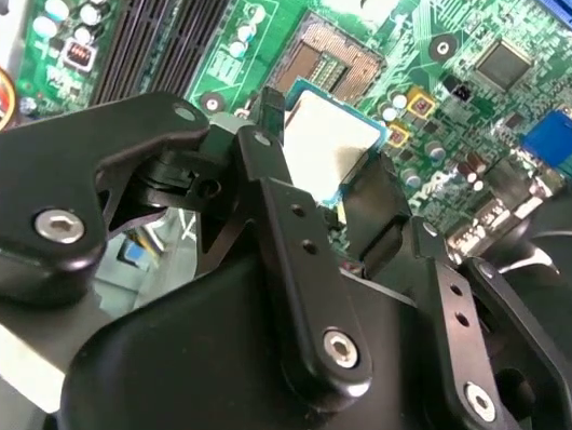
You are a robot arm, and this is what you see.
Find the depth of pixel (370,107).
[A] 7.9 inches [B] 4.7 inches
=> [A] 7.9 inches
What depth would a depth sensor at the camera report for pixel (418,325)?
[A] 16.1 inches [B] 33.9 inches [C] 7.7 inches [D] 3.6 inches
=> [D] 3.6 inches
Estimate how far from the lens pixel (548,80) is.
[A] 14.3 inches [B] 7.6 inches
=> [B] 7.6 inches
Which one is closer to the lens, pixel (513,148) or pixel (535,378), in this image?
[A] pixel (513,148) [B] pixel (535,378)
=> [B] pixel (535,378)
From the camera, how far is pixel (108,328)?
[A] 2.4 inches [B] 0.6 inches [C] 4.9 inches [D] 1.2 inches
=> [A] 2.4 inches
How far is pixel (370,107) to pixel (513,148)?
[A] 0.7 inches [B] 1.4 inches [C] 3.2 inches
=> [C] 3.2 inches
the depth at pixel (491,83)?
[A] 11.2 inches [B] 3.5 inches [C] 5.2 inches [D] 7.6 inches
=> [D] 7.6 inches
